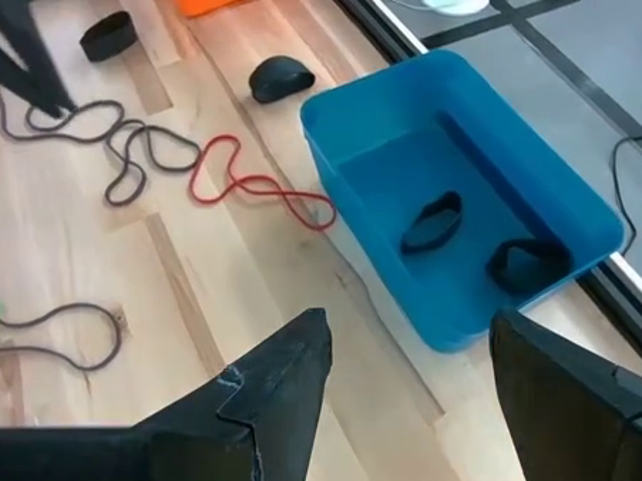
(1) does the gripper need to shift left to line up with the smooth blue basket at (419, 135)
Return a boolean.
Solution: False
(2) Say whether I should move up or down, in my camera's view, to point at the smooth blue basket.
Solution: Up
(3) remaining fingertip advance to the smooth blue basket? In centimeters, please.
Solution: Around 28.4 centimetres
